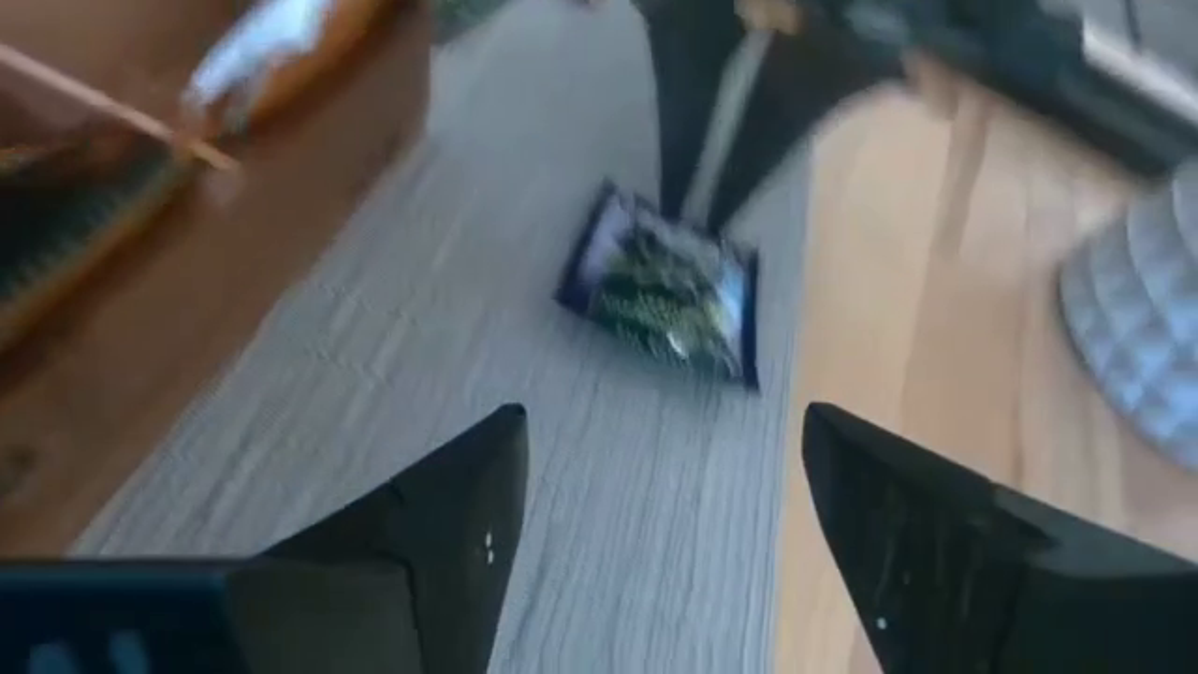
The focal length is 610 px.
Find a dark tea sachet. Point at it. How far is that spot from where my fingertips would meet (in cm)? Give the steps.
Where the fingertips would meet: pixel (655, 440), depth: about 10.9 cm
Dark tea sachet: pixel (659, 281), depth: about 20.0 cm
Ahead = object depth - fingertip depth = 20.0 - 10.9 = 9.1 cm
Right of the fingertips: about 1.0 cm
Down from the fingertips: about -3.7 cm
Total distance = sqrt(ahead^2 + right^2 + down^2) = sqrt(9.1^2 + 1.0^2 + (-3.7)^2) = 9.9 cm
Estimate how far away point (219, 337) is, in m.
0.147
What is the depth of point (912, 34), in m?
0.177
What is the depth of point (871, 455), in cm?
8.1
